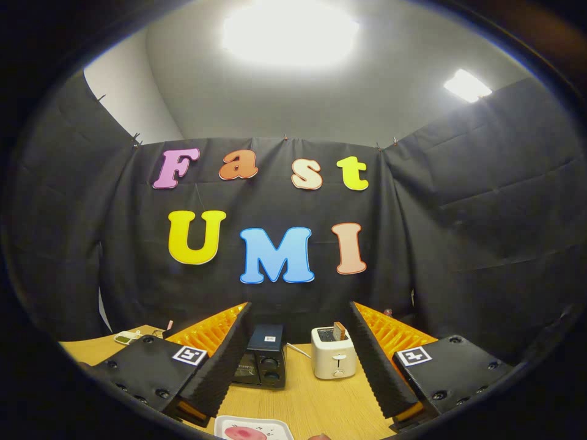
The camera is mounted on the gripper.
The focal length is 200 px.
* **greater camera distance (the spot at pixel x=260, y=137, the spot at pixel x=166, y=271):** spot at pixel x=260, y=137
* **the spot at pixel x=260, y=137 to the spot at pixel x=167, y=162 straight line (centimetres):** 64
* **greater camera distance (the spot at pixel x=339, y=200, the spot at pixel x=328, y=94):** spot at pixel x=328, y=94
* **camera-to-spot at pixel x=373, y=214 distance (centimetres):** 102
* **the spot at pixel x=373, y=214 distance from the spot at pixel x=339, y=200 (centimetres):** 21
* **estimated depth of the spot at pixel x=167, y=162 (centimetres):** 100
